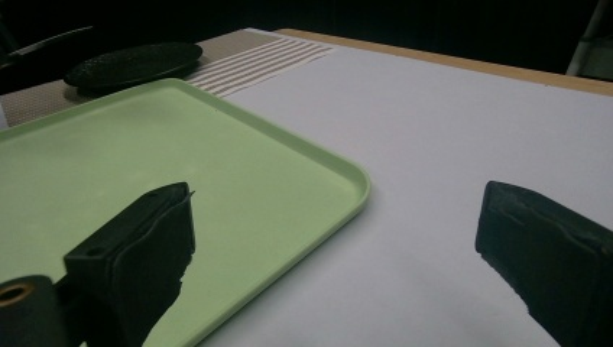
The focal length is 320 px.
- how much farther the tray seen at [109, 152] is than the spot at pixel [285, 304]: 14.0 centimeters
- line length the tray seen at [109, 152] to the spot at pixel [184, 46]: 31.4 centimeters
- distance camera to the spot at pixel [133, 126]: 35.5 centimeters
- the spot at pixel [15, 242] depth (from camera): 22.2 centimeters
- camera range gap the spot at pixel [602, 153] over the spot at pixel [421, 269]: 7.3 centimeters
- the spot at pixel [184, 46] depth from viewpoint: 55.2 centimeters
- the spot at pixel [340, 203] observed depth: 22.6 centimeters
